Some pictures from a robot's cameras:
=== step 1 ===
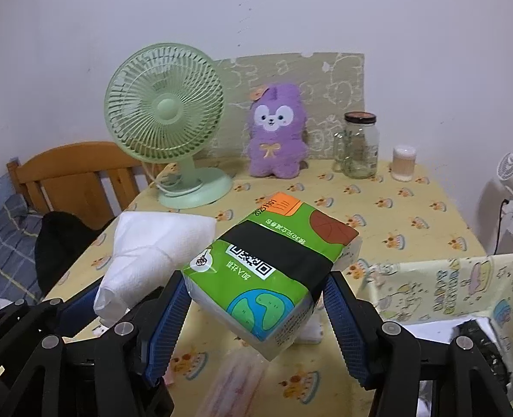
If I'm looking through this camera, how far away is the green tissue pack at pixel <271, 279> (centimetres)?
Roughly 10.2 cm.
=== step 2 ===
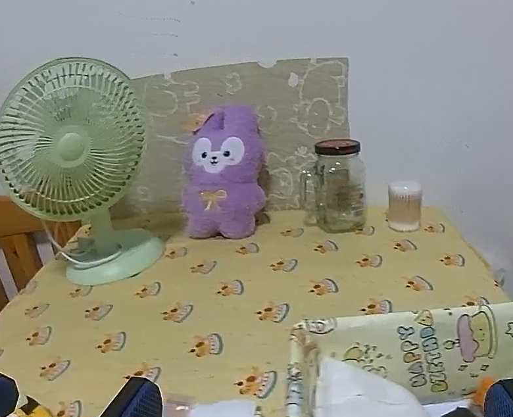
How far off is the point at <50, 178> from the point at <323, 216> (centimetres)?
Roughly 41.5 cm.
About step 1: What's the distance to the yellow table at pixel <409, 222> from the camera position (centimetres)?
Roughly 40.7 cm.
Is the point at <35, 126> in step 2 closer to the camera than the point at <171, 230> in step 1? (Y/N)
N.
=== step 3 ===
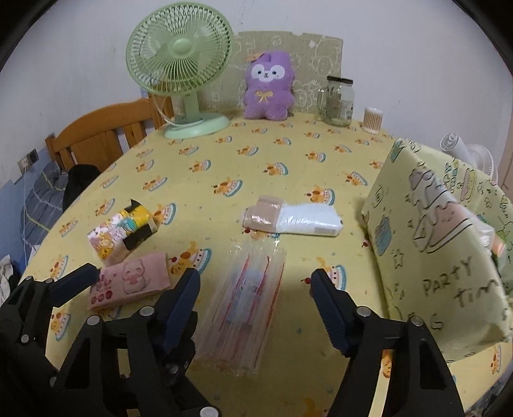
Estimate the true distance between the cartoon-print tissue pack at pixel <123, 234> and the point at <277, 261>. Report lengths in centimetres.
Roughly 14.8 cm.
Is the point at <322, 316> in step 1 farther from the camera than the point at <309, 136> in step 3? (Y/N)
N.
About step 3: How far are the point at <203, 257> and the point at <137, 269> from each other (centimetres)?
Roughly 6.3 cm.
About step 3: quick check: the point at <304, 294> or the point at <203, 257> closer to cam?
The point at <304, 294>.
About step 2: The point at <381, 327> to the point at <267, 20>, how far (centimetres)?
Roughly 58.9 cm.
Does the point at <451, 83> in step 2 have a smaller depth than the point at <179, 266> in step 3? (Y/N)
N.
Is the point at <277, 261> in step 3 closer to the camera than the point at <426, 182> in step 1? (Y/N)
Y.
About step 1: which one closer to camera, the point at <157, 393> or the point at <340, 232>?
The point at <157, 393>.
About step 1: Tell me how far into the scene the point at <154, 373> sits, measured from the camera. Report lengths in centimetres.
Roughly 6.4 cm.
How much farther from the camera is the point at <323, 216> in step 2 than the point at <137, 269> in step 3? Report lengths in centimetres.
49.9 cm.
